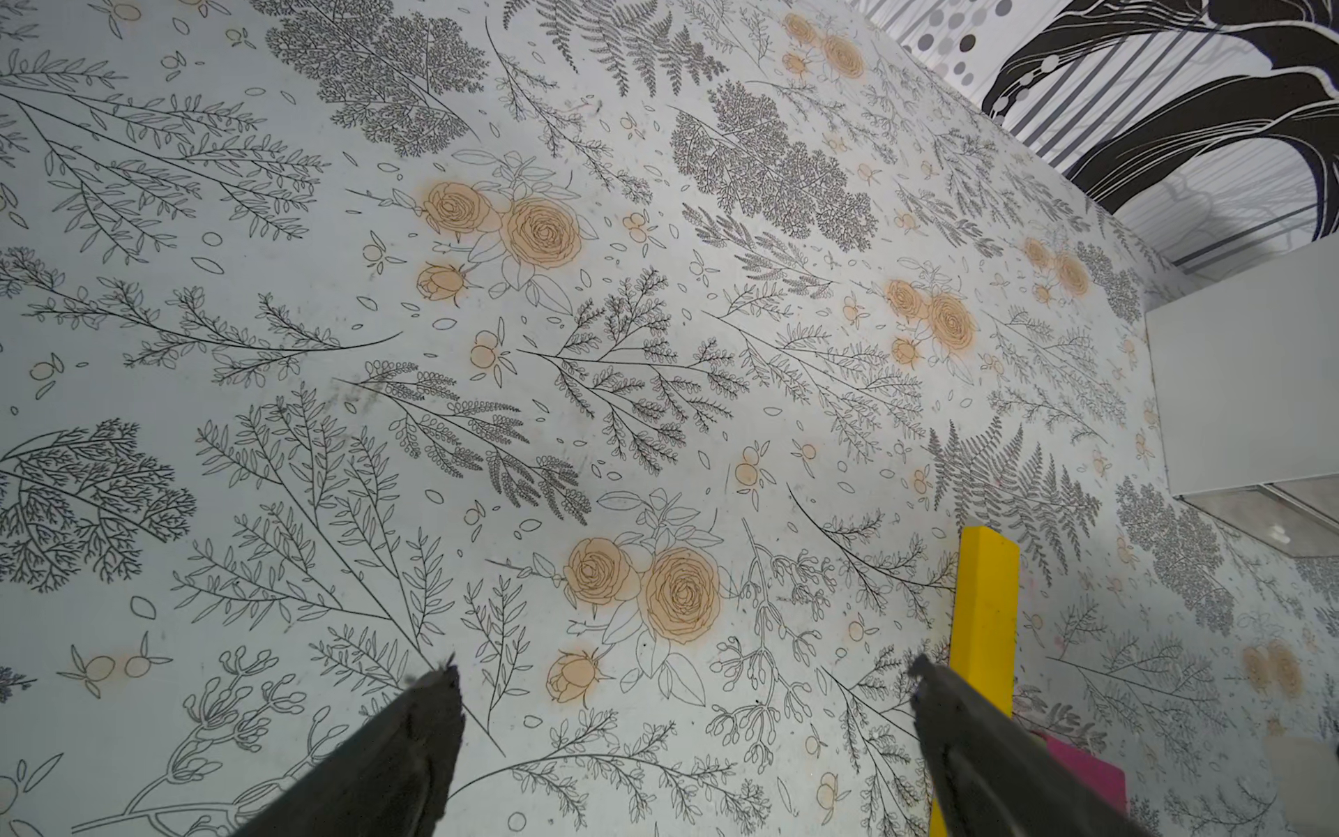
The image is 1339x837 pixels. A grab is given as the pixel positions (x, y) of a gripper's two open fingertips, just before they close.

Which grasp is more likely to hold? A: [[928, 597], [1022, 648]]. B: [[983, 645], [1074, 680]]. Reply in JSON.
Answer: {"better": "A", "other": "finger_hits_object"}

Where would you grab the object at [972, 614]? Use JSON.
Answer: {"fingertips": [[934, 579], [1020, 628]]}

